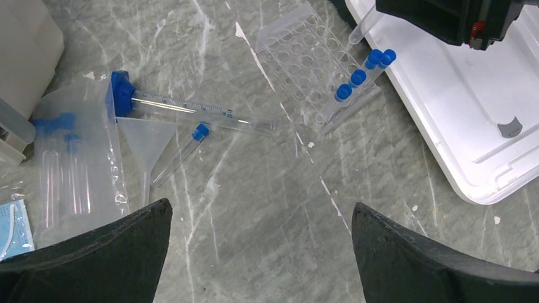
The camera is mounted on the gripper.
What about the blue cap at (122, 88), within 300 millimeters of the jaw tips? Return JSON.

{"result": true}

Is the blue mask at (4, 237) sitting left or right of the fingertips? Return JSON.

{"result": "left"}

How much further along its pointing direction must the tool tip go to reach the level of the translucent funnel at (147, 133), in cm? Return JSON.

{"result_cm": 15.4}

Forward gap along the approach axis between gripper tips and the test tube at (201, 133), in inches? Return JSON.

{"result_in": 6.2}

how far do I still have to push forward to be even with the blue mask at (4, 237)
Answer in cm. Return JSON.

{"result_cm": 5.1}

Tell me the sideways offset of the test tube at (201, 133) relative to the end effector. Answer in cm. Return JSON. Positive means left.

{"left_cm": 7.4}

